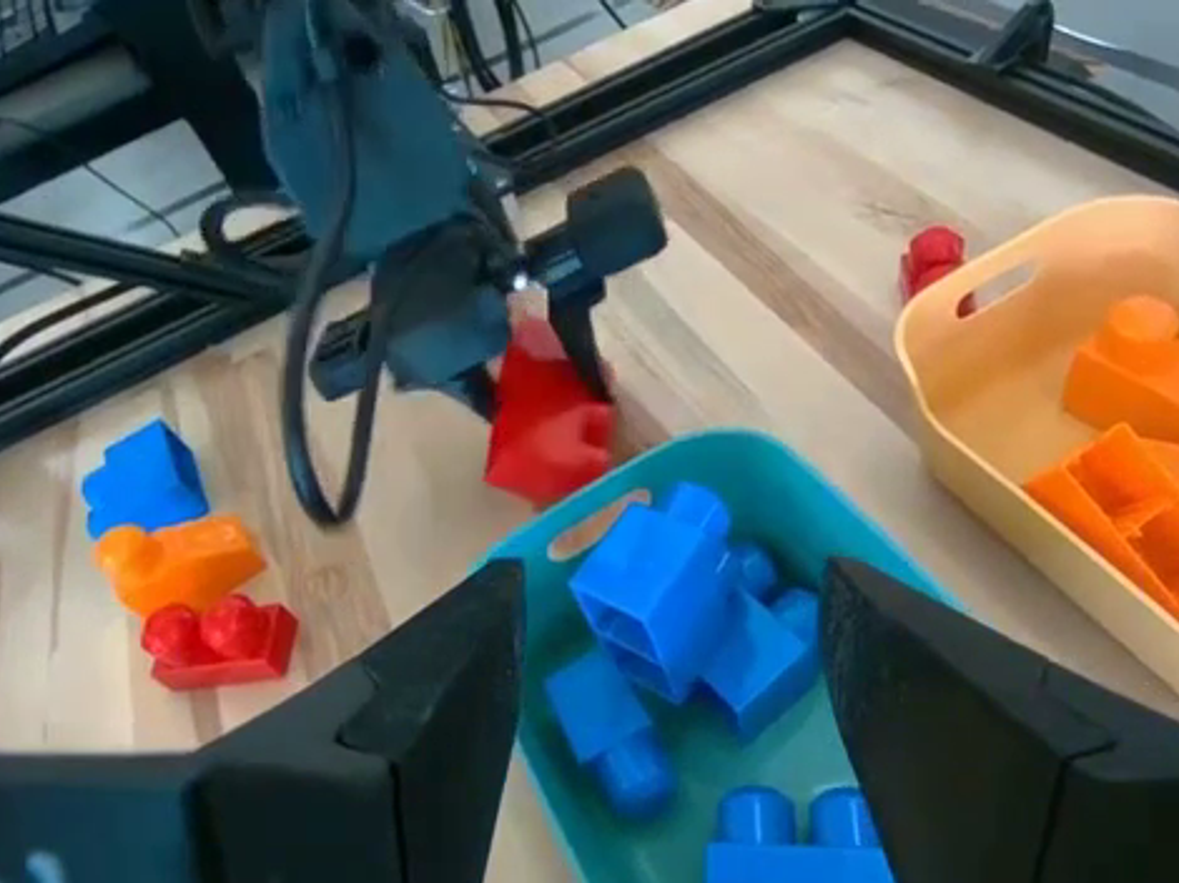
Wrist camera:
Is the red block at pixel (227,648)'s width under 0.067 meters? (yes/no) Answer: Yes.
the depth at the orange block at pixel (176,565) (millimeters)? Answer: About 402 millimeters.
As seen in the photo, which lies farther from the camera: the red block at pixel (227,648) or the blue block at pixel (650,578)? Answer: The red block.
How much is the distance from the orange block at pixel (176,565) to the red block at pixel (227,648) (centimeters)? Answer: About 5.8 centimeters.
